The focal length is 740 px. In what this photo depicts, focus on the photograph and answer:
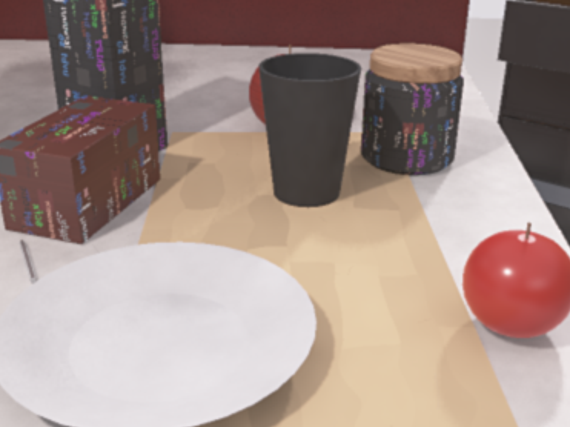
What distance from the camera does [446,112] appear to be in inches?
25.28

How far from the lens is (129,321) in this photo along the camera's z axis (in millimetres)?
456

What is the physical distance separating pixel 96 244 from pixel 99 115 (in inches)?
4.38

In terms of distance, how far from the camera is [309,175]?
59.1 cm

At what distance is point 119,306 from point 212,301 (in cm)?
5.9

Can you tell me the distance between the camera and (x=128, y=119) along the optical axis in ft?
1.93

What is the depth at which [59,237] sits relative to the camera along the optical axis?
552 millimetres

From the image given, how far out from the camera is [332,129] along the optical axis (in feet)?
1.88

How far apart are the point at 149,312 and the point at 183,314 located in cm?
2.1

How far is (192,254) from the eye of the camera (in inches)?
19.86

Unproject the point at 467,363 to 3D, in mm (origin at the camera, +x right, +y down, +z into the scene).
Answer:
(107, 88, 429)

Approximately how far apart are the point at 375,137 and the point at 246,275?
0.770ft

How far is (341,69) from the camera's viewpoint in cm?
60.9

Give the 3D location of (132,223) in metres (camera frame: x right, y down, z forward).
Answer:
(-0.120, 0.008, 0.581)

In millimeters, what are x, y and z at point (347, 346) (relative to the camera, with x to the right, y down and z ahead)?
(38, 80, 442)

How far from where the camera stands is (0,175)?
1.787 feet

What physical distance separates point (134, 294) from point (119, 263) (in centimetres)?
2.7
